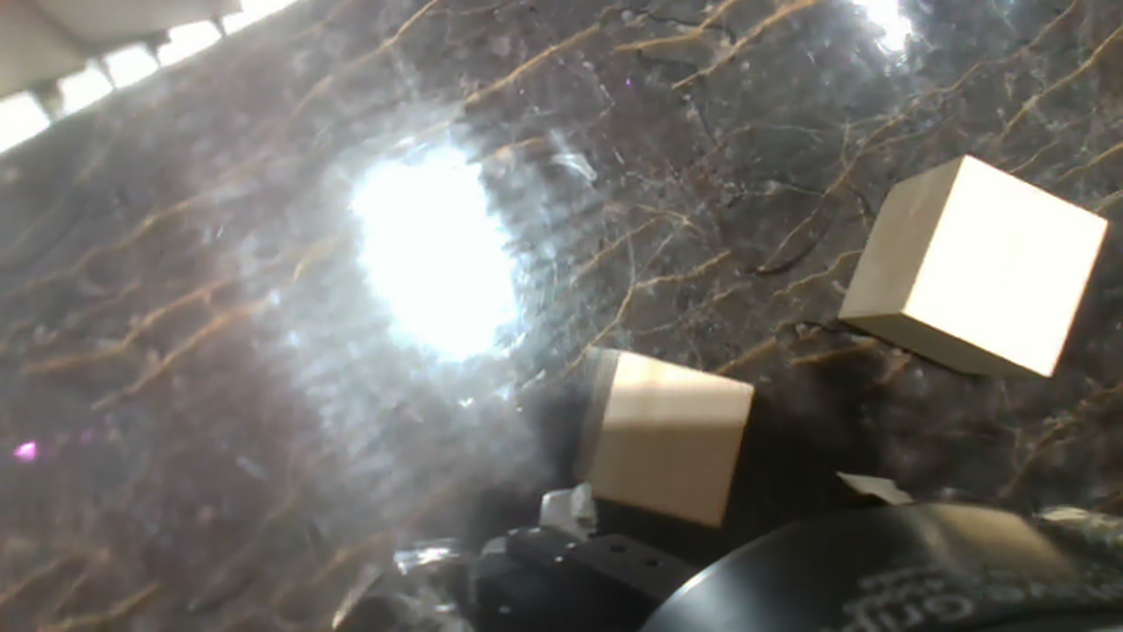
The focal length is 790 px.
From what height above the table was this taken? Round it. 32 cm.
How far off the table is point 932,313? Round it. 6 cm.
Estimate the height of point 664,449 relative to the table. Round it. 5 cm.
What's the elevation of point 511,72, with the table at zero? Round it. 0 cm.
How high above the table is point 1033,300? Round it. 6 cm.
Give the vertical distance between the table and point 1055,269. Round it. 6 cm.
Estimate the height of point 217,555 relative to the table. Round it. 0 cm.
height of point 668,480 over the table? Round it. 5 cm.
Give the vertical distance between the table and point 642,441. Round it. 5 cm.
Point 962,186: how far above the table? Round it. 6 cm.
